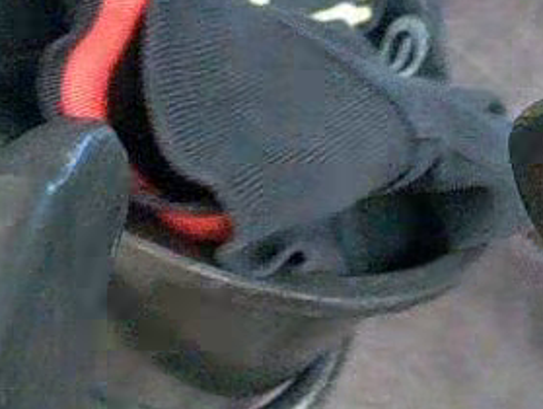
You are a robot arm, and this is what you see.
Operator: Tell me the distance between the camera and the spot at 69,215.
Robot: roughly 2.9 inches
Operator: So how far away from us is the spot at 4,316 in this picture?
Robot: roughly 2.4 inches
Operator: Nearer to camera: the spot at 213,398, or the spot at 22,289?
Robot: the spot at 22,289
Operator: Depth estimate for the spot at 536,129, please.
Robot: roughly 4.0 inches
Operator: distance from camera to the spot at 47,310?
Robot: roughly 2.7 inches
Operator: Depth estimate for the spot at 41,330, please.
Robot: roughly 2.6 inches
